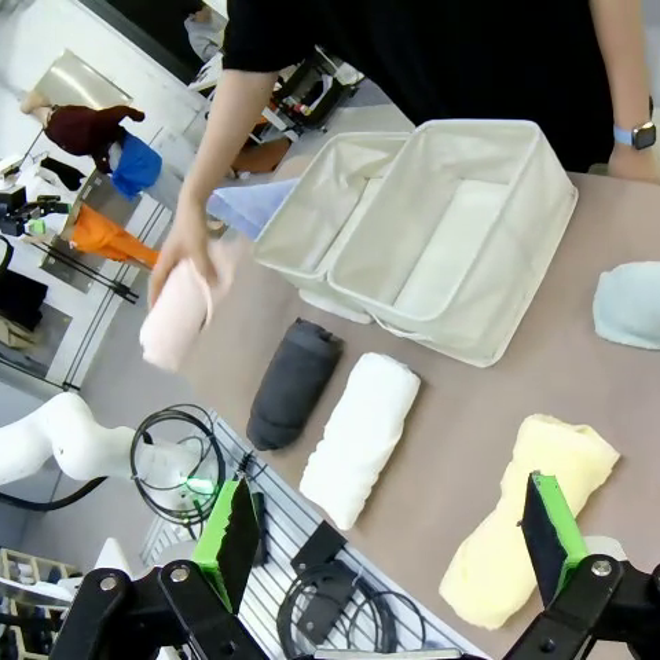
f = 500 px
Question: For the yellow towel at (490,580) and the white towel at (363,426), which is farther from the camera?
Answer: white towel

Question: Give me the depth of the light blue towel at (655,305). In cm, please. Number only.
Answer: 42.2

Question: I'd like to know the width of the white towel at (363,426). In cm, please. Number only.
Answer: 9.3

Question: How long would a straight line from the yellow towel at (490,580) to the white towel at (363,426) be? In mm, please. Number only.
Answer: 249

